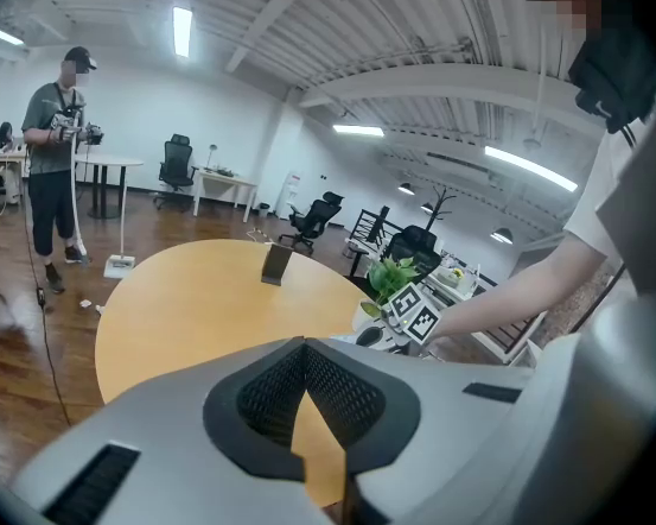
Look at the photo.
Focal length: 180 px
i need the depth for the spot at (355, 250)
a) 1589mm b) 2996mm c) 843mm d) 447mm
a
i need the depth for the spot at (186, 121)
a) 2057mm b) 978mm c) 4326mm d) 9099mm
a
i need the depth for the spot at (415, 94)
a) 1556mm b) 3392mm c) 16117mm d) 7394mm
a
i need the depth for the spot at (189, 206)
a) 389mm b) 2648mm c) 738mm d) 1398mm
b
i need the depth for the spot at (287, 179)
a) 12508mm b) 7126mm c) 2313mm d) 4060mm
d
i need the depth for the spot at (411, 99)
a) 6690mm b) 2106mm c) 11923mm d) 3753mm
b
